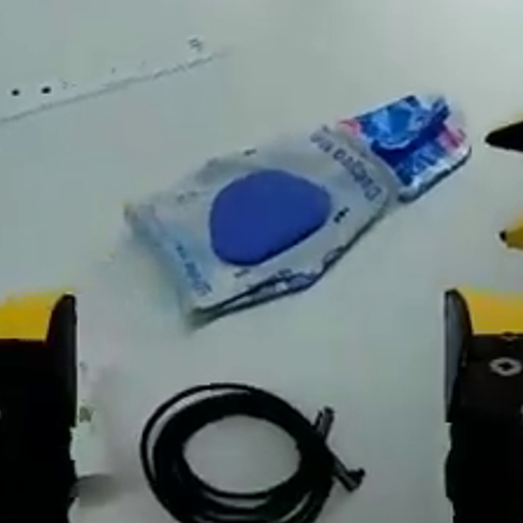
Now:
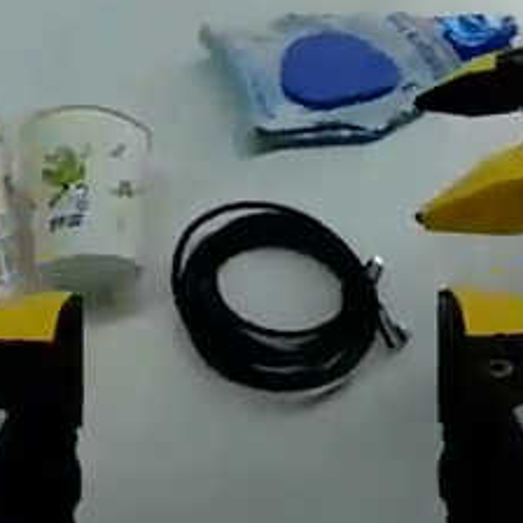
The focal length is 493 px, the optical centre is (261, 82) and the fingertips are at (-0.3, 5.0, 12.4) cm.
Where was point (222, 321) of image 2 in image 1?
[192, 491]
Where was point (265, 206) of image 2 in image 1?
[213, 387]
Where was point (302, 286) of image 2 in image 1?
[261, 449]
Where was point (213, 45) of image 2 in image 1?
[136, 224]
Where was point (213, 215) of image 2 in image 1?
[170, 404]
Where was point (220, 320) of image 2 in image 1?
[190, 491]
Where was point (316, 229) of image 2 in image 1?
[264, 398]
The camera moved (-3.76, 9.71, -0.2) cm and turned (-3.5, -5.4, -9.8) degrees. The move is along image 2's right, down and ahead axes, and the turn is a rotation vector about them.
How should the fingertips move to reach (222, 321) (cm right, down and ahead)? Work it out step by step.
Match in image 1: (192, 491)
Lens distortion: too large to triangulate
Depth ≈ 23.0 cm
Right of the camera ≈ -2.0 cm
Down from the camera ≈ 12.2 cm
Offset = (right, down, depth) - fingertips = (-2.0, 12.2, 23.0) - (-0.3, 5.0, 12.4) = (-1.7, 7.2, 10.6) cm
Between the fingers? no
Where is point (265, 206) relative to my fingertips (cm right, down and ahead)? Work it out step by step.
Match in image 1: (213, 387)
Lens distortion: too large to triangulate
Depth ≈ 28.0 cm
Right of the camera ≈ 0.2 cm
Down from the camera ≈ 7.2 cm
Offset = (right, down, depth) - fingertips = (0.2, 7.2, 28.0) - (-0.3, 5.0, 12.4) = (0.5, 2.2, 15.6) cm
Between the fingers? no
